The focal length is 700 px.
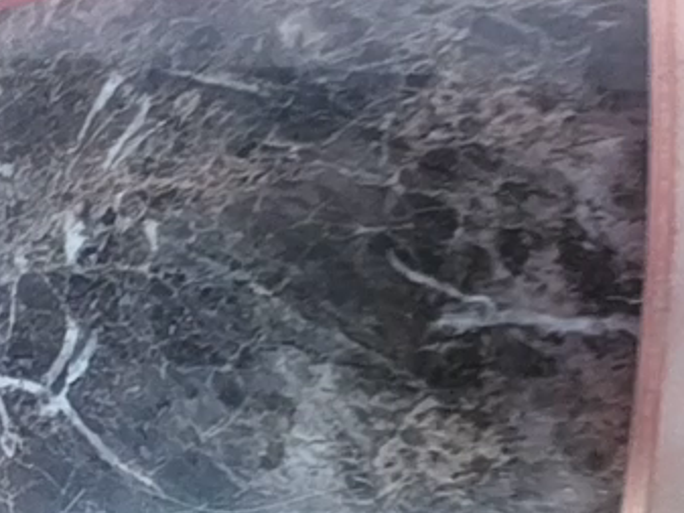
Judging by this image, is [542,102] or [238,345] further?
[238,345]

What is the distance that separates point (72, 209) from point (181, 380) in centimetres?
6.5

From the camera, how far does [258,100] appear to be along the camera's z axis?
176 millimetres

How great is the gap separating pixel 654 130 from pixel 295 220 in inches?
3.36

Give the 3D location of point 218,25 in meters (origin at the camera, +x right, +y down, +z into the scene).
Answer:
(-0.035, -0.064, 0.184)

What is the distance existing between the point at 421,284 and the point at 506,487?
0.159 feet

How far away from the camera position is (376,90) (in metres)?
0.163

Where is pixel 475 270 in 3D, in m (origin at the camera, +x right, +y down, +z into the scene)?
(0.029, 0.003, 0.149)

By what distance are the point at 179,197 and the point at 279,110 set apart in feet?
0.117

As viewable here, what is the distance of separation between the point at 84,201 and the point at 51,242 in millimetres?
18

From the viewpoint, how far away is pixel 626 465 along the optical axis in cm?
13.1

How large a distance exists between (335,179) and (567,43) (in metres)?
0.062

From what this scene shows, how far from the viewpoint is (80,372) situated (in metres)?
0.192

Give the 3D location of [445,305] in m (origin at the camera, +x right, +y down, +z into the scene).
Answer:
(0.023, 0.011, 0.151)

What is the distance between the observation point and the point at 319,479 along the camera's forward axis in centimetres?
15.8

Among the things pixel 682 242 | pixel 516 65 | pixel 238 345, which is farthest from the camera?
pixel 238 345

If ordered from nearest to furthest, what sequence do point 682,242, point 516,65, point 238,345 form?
point 682,242
point 516,65
point 238,345

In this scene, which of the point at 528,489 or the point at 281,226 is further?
the point at 281,226

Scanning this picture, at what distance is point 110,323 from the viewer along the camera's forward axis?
188 millimetres

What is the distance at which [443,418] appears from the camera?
0.148m

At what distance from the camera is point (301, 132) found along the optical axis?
169 mm

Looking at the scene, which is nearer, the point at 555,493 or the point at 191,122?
the point at 555,493

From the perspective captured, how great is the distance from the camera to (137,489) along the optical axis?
180 millimetres
